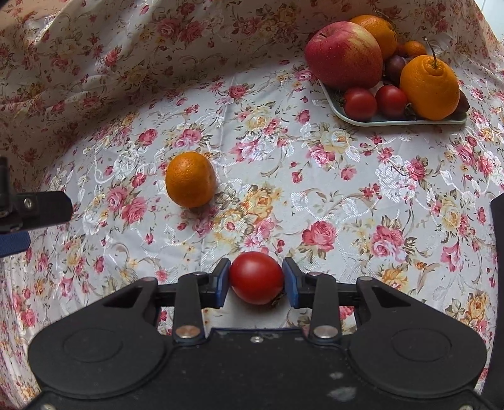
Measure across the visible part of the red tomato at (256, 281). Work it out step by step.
Physical size ≈ 3.0 cm
Endpoints: (256, 251), (256, 305)
Apparent size = 305 - 251 = 54 px
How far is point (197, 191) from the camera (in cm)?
16.6
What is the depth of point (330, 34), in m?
0.18
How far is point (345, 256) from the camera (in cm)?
16.0
